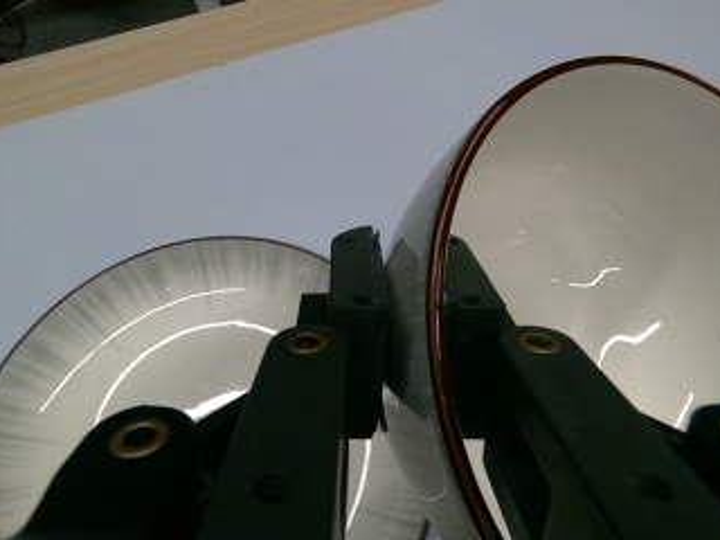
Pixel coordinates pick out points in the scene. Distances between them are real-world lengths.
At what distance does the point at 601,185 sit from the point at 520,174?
31 millimetres

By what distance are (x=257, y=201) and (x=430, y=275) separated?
21.5 cm

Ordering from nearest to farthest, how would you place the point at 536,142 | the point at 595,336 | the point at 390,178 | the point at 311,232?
the point at 536,142
the point at 595,336
the point at 311,232
the point at 390,178

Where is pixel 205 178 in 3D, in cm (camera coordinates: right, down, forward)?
(-9.2, -5.5, 29.1)

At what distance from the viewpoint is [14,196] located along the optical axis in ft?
0.933

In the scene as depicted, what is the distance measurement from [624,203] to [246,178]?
20.4 centimetres

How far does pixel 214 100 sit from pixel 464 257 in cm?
28.2

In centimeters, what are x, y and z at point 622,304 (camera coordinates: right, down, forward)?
(9.3, 1.2, 17.2)

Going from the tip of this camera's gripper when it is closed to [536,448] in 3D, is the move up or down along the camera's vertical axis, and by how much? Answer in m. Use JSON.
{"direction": "down", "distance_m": 0.016}

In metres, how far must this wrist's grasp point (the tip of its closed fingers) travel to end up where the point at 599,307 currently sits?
0.096

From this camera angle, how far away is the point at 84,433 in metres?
0.210

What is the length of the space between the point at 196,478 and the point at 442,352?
40 mm

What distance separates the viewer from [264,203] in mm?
281

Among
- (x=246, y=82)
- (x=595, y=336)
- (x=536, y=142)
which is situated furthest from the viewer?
(x=246, y=82)

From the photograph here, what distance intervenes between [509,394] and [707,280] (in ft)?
0.437

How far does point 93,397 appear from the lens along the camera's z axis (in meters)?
0.216

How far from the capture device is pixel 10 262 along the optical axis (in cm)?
26.2

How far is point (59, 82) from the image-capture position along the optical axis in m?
0.363

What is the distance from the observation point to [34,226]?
0.274 m

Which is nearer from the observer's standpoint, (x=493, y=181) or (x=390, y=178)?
(x=493, y=181)

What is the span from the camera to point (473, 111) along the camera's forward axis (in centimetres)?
32.0

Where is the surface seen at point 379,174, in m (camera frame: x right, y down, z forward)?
(0.011, -0.057, 0.292)

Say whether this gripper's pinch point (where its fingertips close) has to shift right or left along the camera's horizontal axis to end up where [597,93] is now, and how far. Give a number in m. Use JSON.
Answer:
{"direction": "right", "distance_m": 0.052}

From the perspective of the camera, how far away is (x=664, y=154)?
0.493ft

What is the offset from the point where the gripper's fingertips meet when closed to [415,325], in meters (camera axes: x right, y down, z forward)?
(-0.001, 0.003, -0.029)

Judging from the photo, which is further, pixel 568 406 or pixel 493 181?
pixel 493 181

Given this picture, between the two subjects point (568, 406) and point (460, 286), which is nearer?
point (568, 406)
